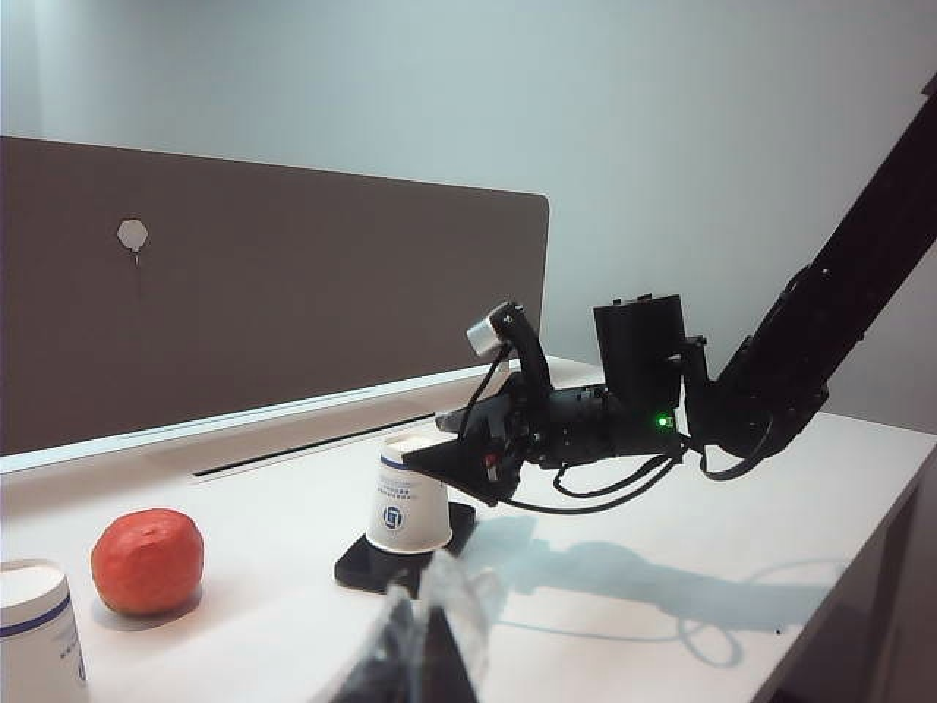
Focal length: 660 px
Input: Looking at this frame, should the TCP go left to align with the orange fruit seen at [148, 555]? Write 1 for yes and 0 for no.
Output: 1
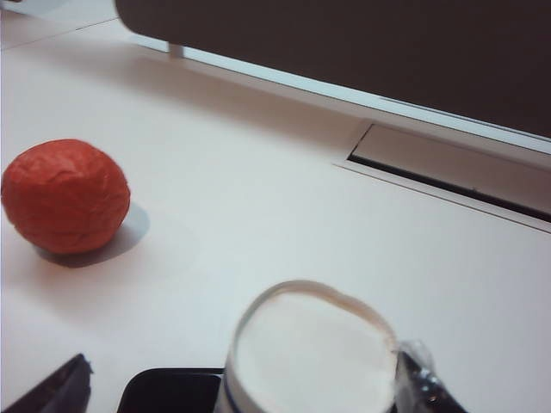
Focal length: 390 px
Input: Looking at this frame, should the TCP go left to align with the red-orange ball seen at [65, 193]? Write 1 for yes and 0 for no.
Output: 1
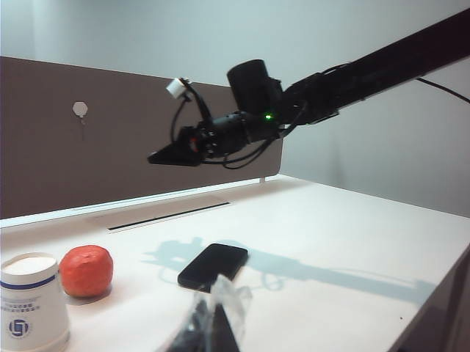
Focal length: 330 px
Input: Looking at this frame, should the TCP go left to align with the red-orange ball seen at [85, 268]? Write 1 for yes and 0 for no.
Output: 1
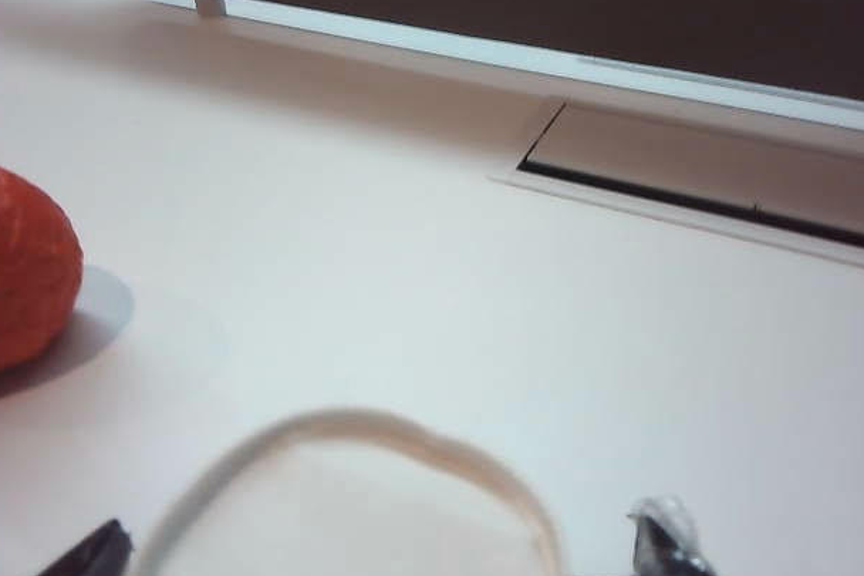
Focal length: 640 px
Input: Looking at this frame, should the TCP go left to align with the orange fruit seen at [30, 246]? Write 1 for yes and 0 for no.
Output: 1
